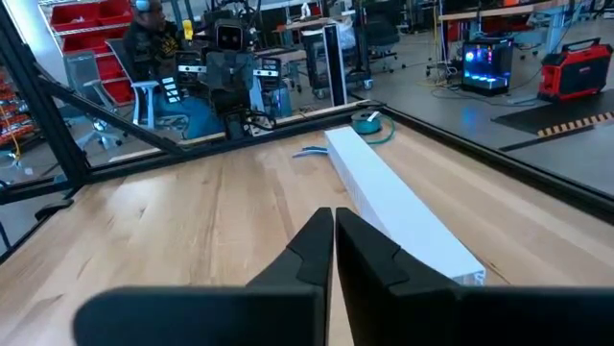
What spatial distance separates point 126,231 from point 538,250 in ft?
1.74

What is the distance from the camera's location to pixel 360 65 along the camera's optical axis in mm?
3718

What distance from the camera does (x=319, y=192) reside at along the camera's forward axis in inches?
18.80

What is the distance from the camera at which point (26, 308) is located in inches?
13.87

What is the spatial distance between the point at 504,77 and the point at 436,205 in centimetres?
314.9

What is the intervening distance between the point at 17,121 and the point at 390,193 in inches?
169.73

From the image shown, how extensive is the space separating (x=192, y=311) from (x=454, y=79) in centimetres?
396.2

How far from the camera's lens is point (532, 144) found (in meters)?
2.02

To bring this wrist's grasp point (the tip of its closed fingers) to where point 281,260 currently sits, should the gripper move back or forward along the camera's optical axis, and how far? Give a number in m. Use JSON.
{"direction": "back", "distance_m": 0.040}

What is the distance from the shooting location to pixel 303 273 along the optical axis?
63mm

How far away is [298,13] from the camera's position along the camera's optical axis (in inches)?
131.28

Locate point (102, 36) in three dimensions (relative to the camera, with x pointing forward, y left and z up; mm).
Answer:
(3137, 2087, 1400)

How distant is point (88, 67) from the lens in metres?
3.06

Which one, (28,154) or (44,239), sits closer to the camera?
(44,239)

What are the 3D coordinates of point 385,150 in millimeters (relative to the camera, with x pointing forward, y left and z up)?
(580, -144, 44)

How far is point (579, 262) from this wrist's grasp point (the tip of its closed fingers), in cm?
29.3

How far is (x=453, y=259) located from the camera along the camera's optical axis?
0.813ft

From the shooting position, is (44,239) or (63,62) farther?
(63,62)

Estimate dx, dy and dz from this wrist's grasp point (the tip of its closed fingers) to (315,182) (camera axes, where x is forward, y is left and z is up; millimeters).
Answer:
(401, -1, 6)

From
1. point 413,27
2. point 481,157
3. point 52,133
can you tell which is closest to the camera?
point 481,157

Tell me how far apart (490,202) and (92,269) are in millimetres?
509

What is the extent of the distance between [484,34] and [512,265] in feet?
10.99

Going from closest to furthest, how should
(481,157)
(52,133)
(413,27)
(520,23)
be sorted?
1. (481,157)
2. (52,133)
3. (520,23)
4. (413,27)

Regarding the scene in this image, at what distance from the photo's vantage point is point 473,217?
0.36 metres

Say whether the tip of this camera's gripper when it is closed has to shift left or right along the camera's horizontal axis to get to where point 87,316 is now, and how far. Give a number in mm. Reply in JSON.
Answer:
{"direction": "left", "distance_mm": 37}

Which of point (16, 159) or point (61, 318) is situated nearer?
point (61, 318)

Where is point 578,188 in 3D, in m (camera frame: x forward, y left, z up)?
(0.354, -0.309, -0.017)
